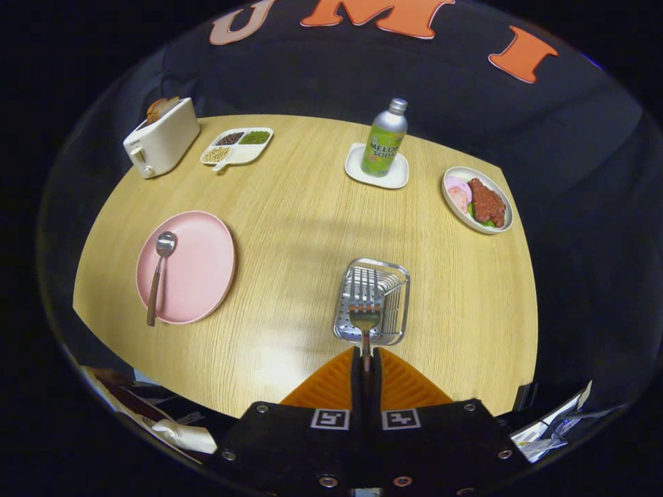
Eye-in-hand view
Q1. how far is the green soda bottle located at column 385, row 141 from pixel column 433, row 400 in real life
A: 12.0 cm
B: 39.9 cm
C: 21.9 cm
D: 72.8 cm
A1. B

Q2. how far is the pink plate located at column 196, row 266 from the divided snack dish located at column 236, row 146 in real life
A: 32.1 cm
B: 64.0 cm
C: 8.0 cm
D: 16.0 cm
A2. A

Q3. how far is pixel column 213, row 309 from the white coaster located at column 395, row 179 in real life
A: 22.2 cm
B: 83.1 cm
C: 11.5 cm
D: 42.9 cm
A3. D

